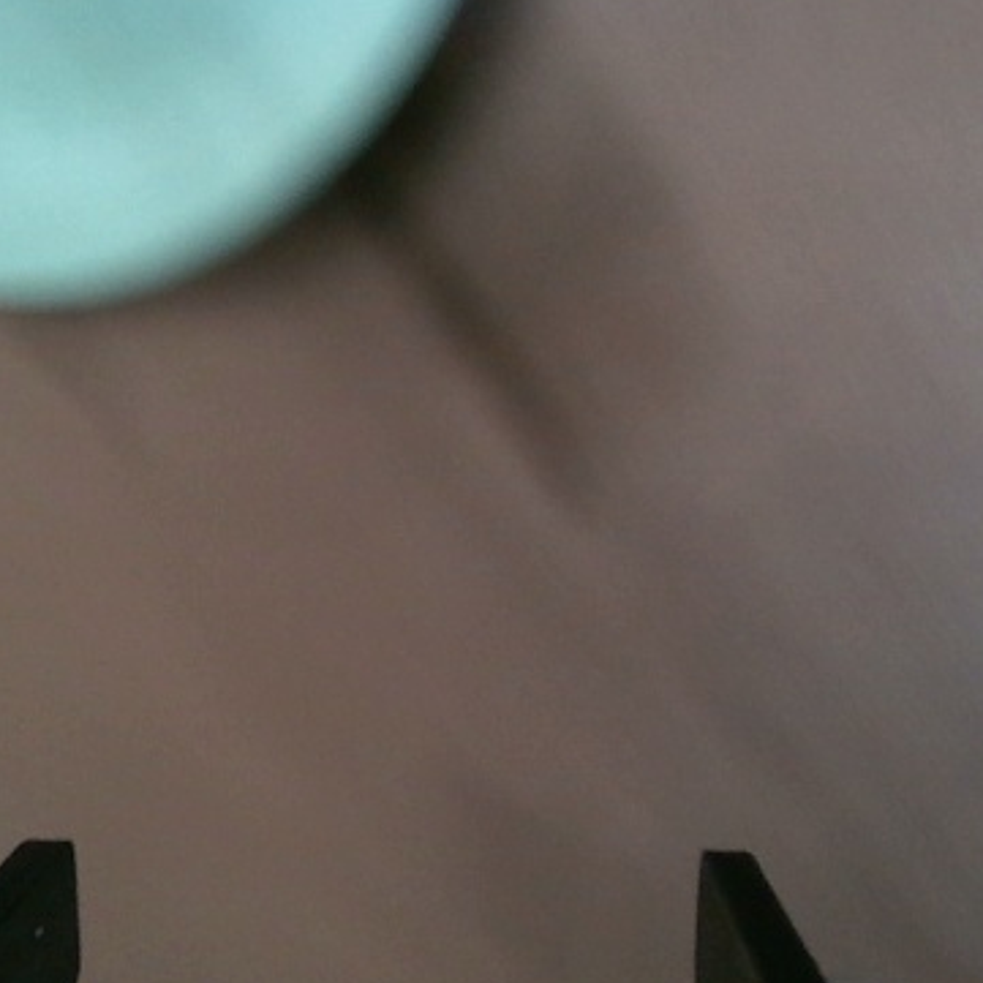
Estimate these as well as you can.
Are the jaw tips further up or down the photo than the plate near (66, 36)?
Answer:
The jaw tips are further down in the photo.
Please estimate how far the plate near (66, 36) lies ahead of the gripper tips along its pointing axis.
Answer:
The approach-axis offset between the TCP and the plate near (66, 36) is 4.3 cm.
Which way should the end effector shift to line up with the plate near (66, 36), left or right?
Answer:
To center on the plate near (66, 36), the arm must translate left.
